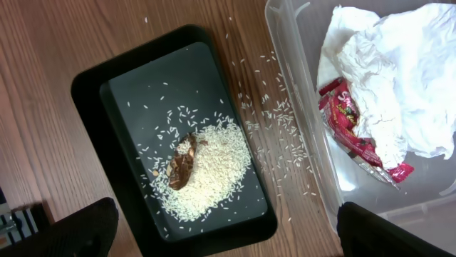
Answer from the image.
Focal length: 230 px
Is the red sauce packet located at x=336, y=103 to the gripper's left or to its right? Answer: right
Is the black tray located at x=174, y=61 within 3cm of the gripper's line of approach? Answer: no
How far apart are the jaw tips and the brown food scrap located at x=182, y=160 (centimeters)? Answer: 20.9
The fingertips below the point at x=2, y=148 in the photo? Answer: yes
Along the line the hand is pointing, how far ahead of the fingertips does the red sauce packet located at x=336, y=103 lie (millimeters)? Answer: 176
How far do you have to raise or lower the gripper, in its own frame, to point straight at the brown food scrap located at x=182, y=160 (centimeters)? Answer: down by 9.3
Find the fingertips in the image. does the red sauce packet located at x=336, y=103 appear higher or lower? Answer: higher
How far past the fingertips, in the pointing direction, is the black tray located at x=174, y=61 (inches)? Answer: 9.2
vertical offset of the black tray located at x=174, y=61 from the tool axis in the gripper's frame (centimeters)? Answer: up by 2.1
